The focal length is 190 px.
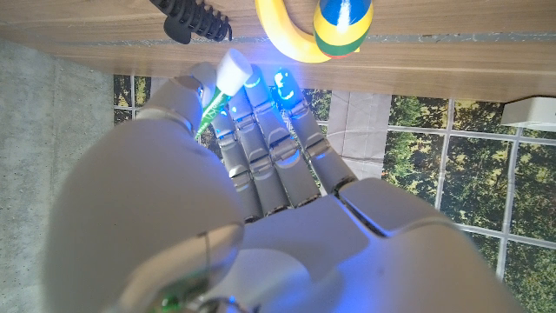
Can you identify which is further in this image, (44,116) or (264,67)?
(44,116)

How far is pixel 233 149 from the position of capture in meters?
0.135

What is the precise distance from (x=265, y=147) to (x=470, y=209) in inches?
22.66

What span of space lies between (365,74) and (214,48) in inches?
12.35

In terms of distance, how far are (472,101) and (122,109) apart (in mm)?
1197

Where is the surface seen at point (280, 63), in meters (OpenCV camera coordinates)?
(0.014, -0.195, 0.425)

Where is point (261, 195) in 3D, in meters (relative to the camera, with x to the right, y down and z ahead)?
(-0.007, 0.019, 0.116)

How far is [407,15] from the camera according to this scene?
0.220 metres

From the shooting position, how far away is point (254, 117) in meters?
0.128

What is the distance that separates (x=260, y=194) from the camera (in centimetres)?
11.7

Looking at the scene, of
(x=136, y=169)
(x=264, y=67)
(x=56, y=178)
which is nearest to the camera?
(x=136, y=169)

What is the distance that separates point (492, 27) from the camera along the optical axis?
0.215m

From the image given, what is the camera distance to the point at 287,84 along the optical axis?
0.127 m

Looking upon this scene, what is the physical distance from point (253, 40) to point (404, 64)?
0.866 feet

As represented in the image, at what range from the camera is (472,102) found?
0.448 m

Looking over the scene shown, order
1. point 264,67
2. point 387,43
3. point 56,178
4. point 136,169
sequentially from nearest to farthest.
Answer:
point 136,169 → point 387,43 → point 264,67 → point 56,178

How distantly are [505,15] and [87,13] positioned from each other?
58.7cm

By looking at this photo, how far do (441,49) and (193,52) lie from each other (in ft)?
1.499

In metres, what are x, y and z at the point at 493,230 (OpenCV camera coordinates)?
(0.493, 0.144, 0.437)

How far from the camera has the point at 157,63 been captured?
1.892 ft

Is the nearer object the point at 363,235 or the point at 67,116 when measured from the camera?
the point at 363,235

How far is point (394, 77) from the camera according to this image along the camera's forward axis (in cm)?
39.3

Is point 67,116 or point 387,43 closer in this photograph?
point 387,43
